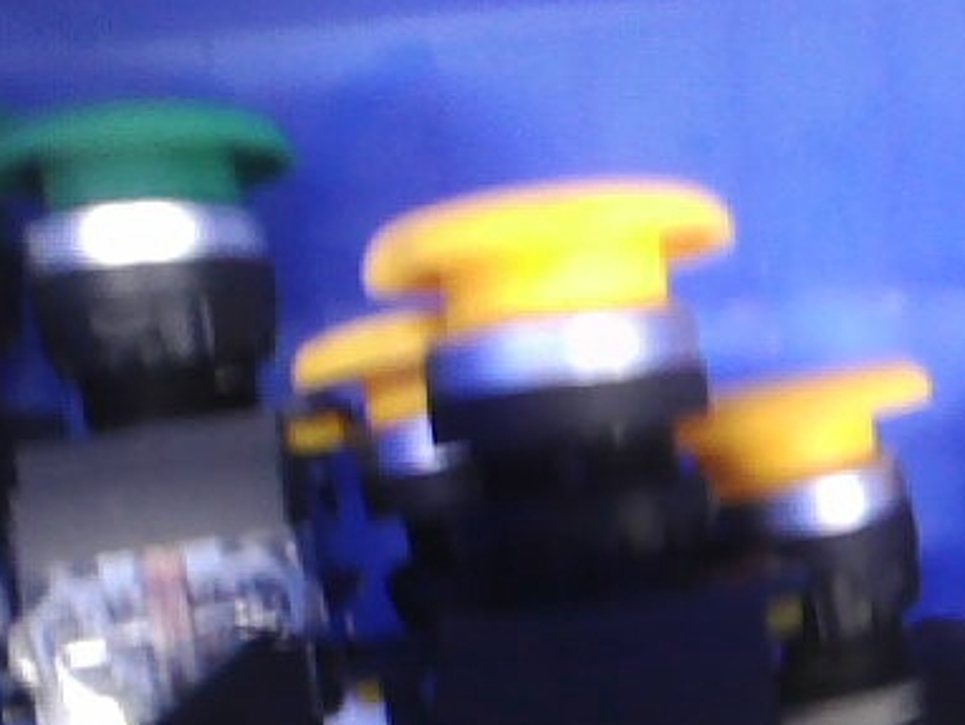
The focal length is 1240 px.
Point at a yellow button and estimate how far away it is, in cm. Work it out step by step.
Position in the image: (769, 435)
Opposite edges: (795, 379), (825, 473)
Span in the image = √((825 - 795)² + (473 - 379)²) = 99 px
Real span ≈ 1.2 cm
Depth = focal length × real span / span in the image = 1240 × 1.2 / 99 = 15.0 cm
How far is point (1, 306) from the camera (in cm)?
15.6
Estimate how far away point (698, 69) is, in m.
0.179
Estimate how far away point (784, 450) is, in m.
0.146
